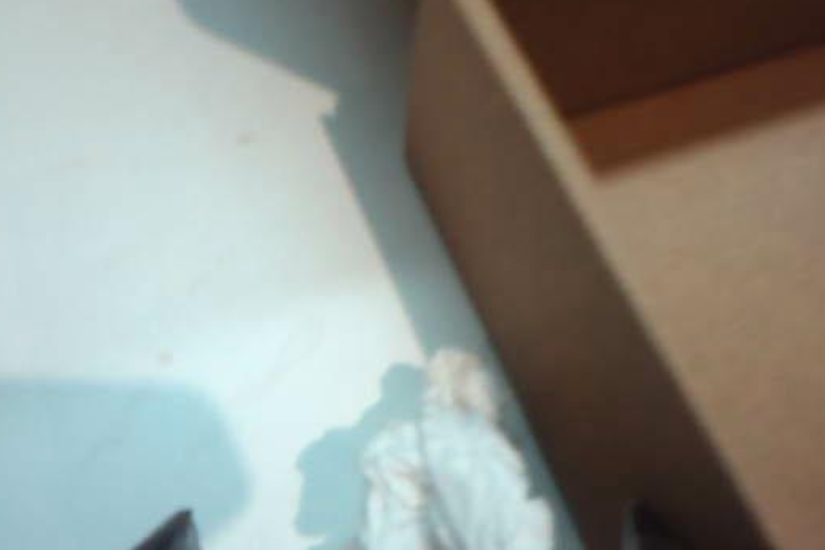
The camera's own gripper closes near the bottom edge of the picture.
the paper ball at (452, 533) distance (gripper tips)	0.8 centimetres
